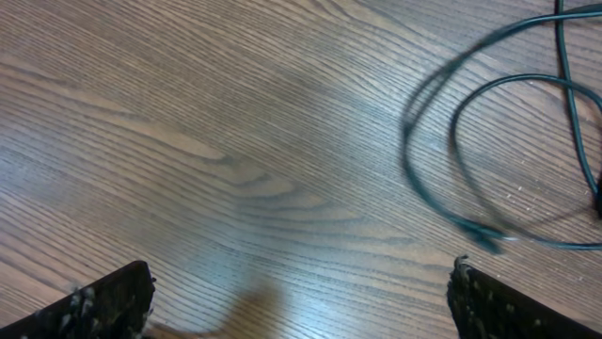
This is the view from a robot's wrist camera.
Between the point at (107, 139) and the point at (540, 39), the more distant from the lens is the point at (107, 139).
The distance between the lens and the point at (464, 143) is 258mm.
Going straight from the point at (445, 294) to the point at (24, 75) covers 435mm.
